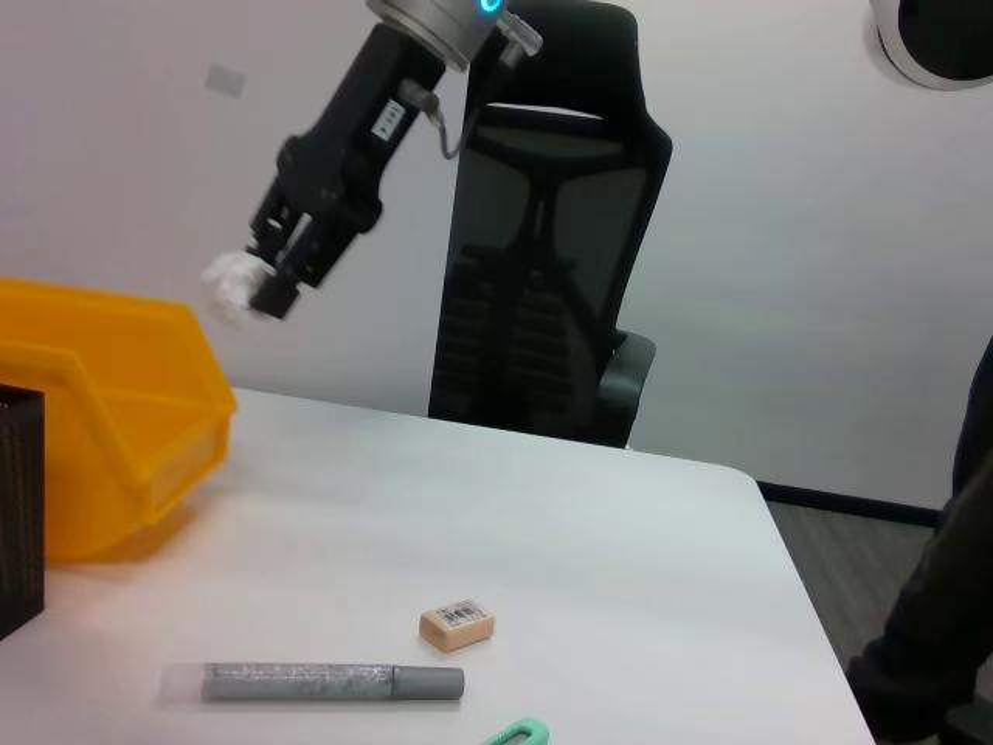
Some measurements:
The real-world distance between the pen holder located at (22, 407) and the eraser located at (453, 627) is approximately 9 inches.
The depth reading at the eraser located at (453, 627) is 18 inches.
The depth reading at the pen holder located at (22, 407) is 16 inches.
